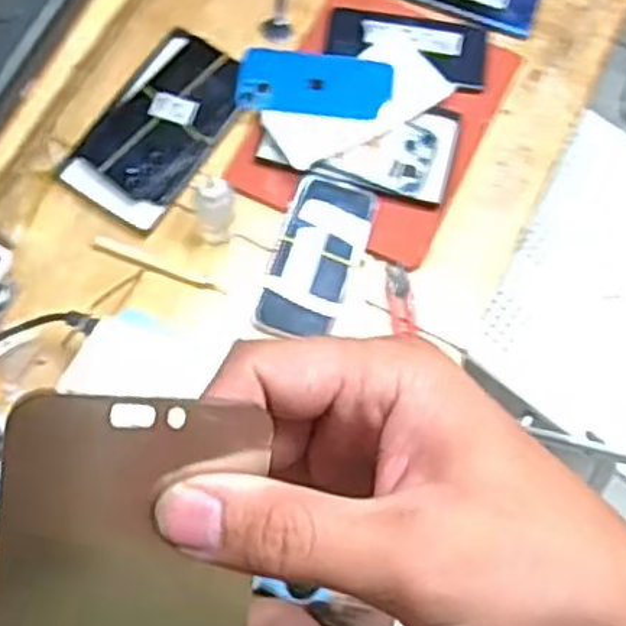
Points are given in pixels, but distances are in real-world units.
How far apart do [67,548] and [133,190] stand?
53.1 centimetres

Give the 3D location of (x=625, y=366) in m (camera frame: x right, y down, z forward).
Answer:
(0.377, 0.065, 1.095)

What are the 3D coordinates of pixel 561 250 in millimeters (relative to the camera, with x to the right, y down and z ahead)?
(303, -76, 1106)

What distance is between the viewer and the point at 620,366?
109.6 centimetres

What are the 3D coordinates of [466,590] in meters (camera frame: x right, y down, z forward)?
(0.036, 0.066, 0.215)

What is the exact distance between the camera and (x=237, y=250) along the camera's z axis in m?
0.800

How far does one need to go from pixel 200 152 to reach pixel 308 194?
106 millimetres

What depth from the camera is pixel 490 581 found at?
217 millimetres

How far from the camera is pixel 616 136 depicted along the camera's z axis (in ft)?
3.624

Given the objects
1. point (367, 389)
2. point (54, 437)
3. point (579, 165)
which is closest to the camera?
point (367, 389)

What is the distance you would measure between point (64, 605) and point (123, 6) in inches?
10.54

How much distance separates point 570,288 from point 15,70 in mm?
852

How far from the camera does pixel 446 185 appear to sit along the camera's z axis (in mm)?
820

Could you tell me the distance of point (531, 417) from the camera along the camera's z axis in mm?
1086

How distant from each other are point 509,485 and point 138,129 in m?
0.651

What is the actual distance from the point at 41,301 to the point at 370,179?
0.312m

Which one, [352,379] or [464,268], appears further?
[464,268]

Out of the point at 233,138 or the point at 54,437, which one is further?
the point at 233,138

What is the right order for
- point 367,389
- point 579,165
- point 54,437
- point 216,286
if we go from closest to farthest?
1. point 367,389
2. point 54,437
3. point 216,286
4. point 579,165

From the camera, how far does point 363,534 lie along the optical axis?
0.215m

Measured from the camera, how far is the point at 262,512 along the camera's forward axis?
219 mm

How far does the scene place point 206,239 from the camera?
31.75 inches

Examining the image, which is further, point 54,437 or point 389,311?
point 389,311
